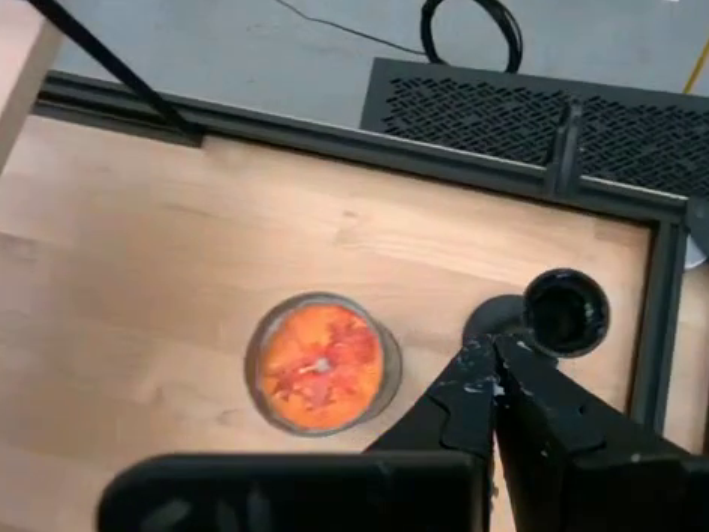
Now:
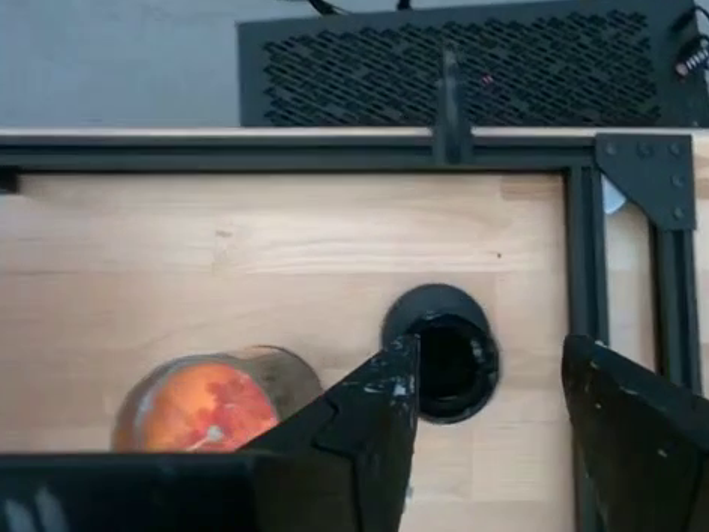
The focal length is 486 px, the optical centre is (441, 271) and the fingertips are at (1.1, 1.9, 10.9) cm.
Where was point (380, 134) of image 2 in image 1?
[500, 162]
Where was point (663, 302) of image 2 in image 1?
out of view
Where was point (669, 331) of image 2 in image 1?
out of view
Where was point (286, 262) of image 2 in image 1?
[397, 249]
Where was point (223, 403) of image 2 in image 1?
[334, 341]
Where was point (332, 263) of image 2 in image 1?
[436, 259]
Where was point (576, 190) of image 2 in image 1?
[662, 242]
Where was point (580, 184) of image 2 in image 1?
[667, 237]
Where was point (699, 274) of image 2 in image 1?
out of view
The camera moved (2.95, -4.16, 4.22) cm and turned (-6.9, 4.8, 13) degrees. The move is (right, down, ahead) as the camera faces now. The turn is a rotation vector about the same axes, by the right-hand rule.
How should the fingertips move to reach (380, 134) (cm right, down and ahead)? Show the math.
Match in image 1: (500, 162)
Lens distortion: small
Without the rotation = (500, 162) rotated by (6.9, -4.8, -13) degrees = (427, 93)
Parallax in x = 427 − 380 = 47 px
Pixels from centre = 427 − 441 = -14 px
Depth = (focal length × move right − pixels from centre × move ahead) ÷ parallax = (486 × 2.95 − (-14) × 4.22) ÷ 47 = (1433.7 − (-59.08)) ÷ 47 = 1492.78 ÷ 47 = 31.8 cm
Right of the camera = (x − centre x) × depth ÷ focal length = (380 − 441) × 31.8 ÷ 486 = -4.0 cm
Down from the camera = (y − centre y) × depth ÷ focal length = (134 − 271) × 31.8 ÷ 486 = -9.0 cm
Offset = (right, down, depth) − fingertips = (-4.0, -9.0, 31.8) − (1.1, 1.9, 10.9) = (-5.1, -10.9, 20.9) cm
Between the fingers? no
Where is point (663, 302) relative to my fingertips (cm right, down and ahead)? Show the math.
Match in image 1: out of view, so can't triangulate
Estimated depth ≈ 29.9 cm
Right of the camera = (x − centre x) × depth ÷ focal length = (663 − 441) × 29.9 ÷ 486 = 13.7 cm
Down from the camera = (y − centre y) × depth ÷ focal length = (302 − 271) × 29.9 ÷ 486 = 1.9 cm
Offset = (right, down, depth) − fingertips = (13.7, 1.9, 29.9) − (1.1, 1.9, 10.9) = (12.6, 0.0, 19.0) cm
Between the fingers? no
